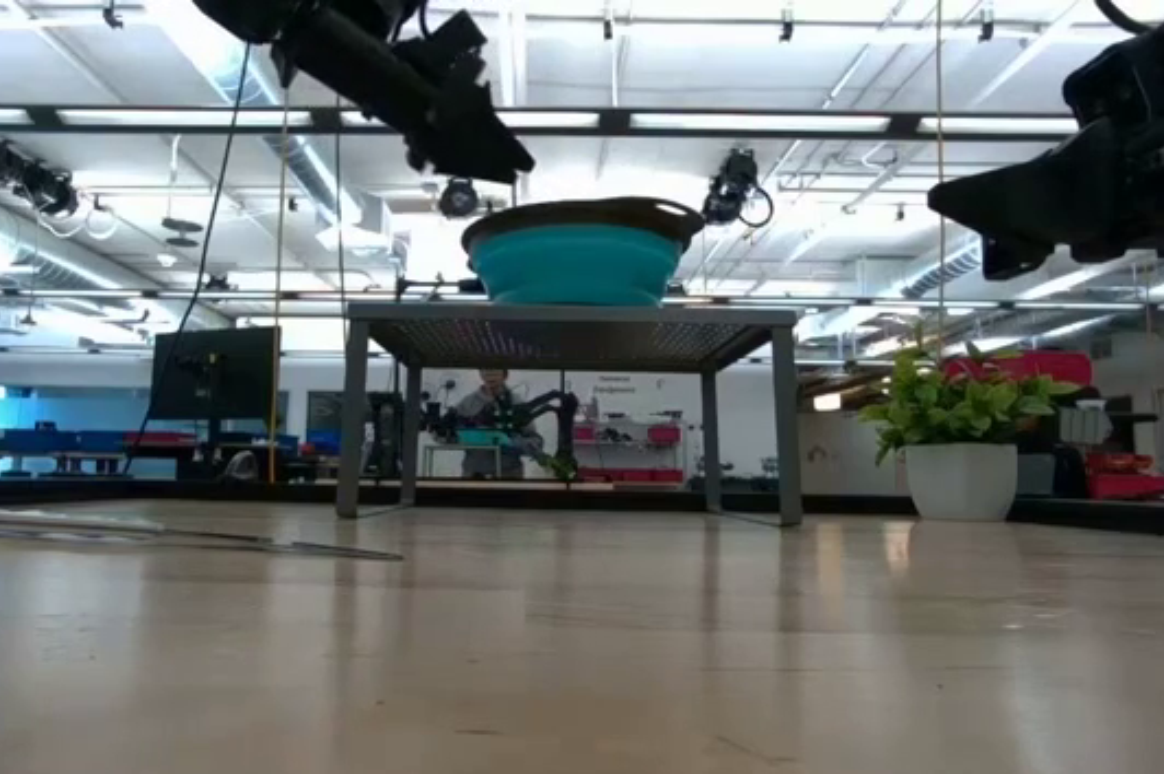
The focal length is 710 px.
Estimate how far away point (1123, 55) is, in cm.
37.2
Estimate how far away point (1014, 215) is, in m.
0.38
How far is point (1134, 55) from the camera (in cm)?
36.5
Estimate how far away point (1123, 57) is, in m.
0.37
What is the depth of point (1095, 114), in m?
0.40
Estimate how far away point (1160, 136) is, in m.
0.34
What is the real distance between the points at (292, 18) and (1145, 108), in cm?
59.6
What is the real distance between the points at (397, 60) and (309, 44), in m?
0.07
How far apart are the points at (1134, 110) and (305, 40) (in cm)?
54.3
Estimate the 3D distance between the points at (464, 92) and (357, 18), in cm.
14.8
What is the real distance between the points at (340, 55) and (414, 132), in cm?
8.0
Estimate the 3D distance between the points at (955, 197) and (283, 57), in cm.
47.8
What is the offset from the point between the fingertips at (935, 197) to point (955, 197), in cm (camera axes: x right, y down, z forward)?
0.7, 0.2, -0.7
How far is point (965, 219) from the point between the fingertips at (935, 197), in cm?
2.1
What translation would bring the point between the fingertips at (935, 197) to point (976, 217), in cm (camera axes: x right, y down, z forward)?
1.9, 1.3, -0.7
